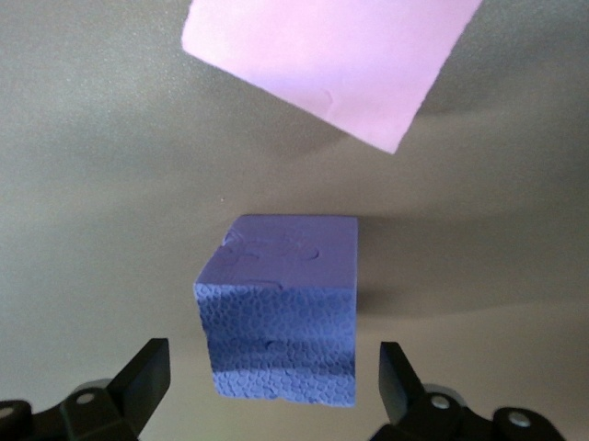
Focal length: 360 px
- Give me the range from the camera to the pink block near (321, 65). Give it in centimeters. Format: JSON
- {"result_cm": 8.6}
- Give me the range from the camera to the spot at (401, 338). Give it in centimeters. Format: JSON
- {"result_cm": 19.8}
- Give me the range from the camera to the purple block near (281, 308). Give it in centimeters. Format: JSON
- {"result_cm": 12.3}
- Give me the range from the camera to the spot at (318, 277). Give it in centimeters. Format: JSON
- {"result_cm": 12.4}
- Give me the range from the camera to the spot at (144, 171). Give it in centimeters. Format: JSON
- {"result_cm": 17.3}
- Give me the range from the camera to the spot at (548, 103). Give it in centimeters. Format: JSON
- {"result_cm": 13.7}
